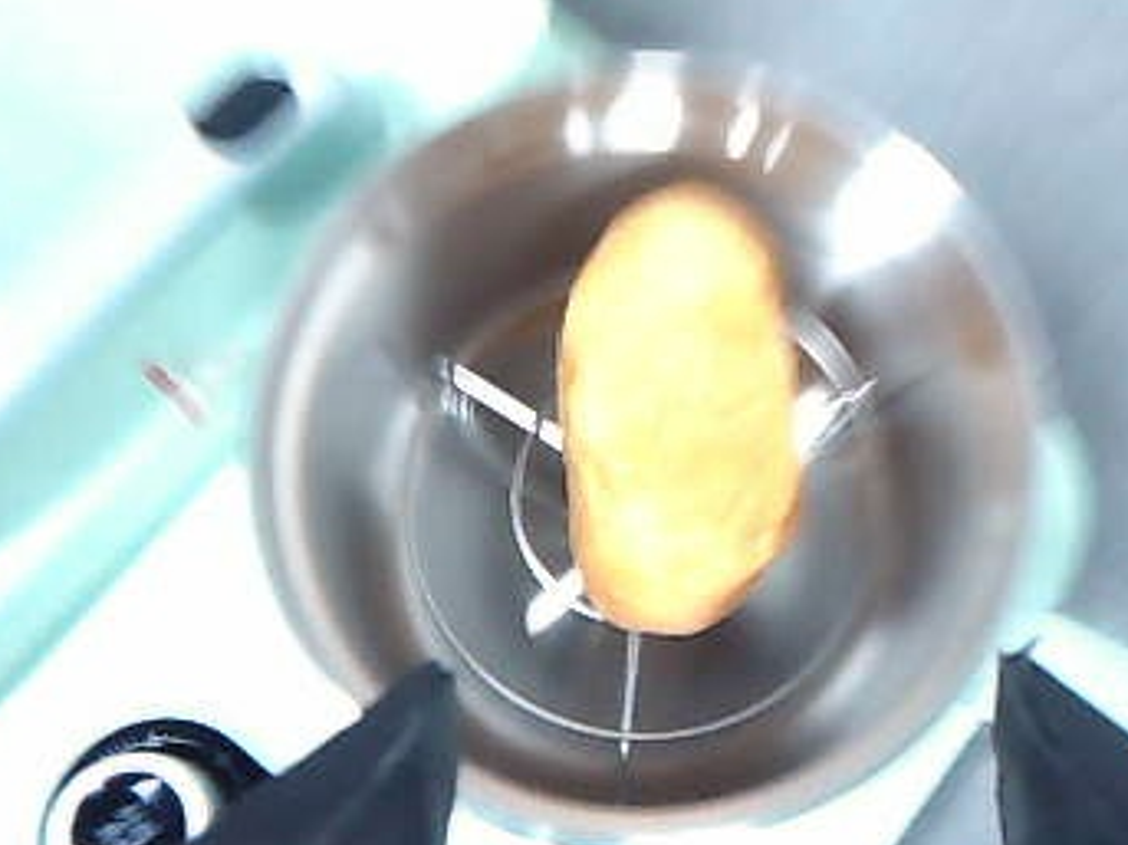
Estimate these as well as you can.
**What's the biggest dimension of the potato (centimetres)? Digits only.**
9.2

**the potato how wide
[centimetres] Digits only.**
4.5

